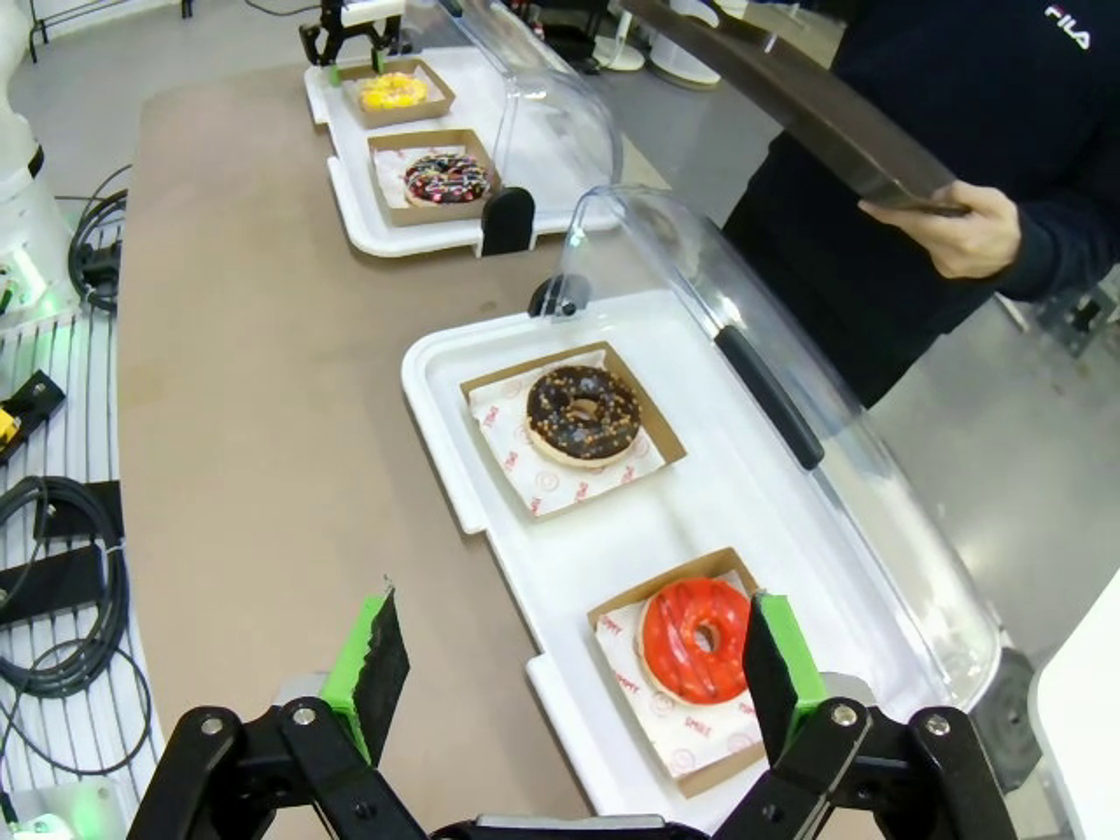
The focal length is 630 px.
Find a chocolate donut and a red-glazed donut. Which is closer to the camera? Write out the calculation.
Chocolate donut: at (585, 415), depth ≈ 50.5 cm
Red-glazed donut: at (706, 608), depth ≈ 42.5 cm
Depths: 42.5 < 50.5
Closer: red-glazed donut
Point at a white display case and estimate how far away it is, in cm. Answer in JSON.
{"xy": [802, 520], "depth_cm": 52.1}
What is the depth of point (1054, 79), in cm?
37.6
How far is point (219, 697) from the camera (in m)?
0.358
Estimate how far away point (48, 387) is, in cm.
57.4
